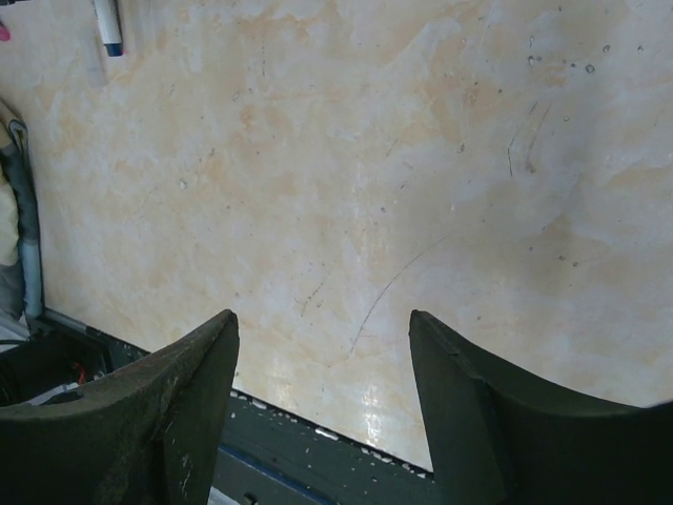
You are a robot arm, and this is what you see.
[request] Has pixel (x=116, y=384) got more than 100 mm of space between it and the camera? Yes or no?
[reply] no
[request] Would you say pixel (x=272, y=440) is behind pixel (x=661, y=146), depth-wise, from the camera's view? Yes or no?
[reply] yes
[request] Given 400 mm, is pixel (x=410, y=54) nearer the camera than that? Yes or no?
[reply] yes
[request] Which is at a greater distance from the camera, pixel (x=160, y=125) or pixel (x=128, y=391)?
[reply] pixel (x=160, y=125)
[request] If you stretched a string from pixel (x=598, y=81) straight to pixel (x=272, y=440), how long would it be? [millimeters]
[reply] 308 mm
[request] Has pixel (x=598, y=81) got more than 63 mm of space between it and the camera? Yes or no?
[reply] yes
